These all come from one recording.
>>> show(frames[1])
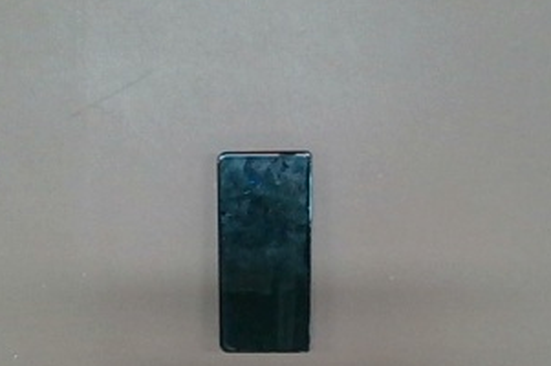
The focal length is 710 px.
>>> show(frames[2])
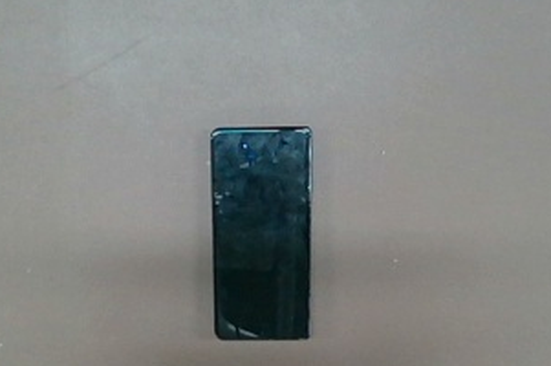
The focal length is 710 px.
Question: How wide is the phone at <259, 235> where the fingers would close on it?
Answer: 70 mm

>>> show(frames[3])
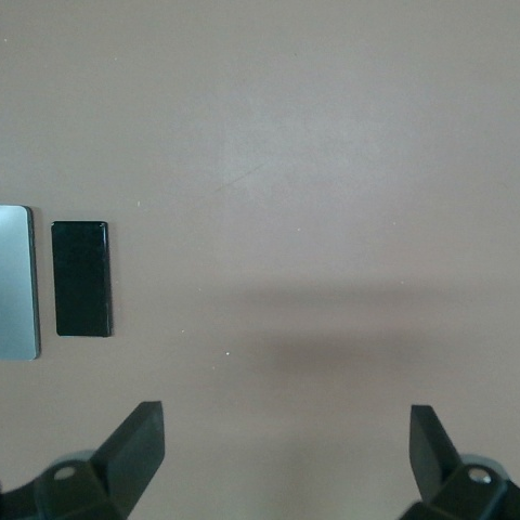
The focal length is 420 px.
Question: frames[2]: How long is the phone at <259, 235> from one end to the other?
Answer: 154 mm

